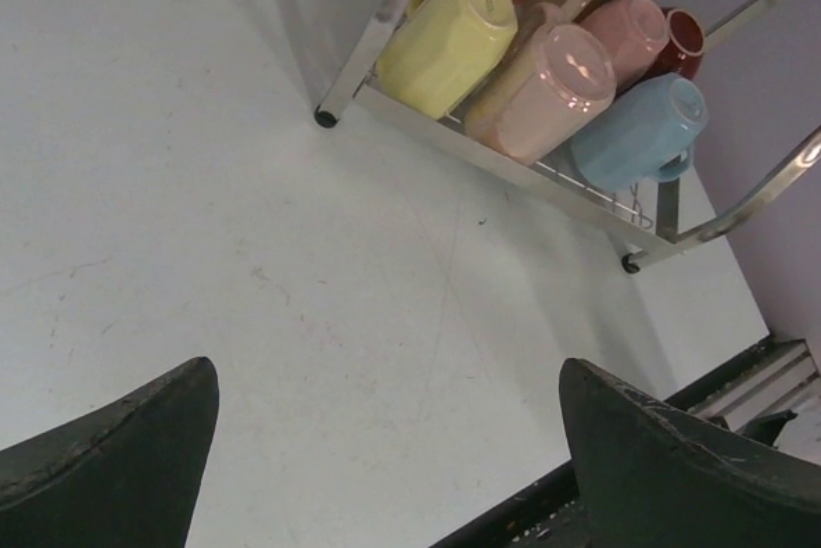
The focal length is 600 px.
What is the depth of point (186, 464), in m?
0.128
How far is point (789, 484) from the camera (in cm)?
7.1
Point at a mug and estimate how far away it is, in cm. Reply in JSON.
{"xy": [554, 89], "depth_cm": 47.1}
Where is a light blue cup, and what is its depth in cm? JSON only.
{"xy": [627, 146], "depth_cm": 56.6}
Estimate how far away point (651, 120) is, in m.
0.539
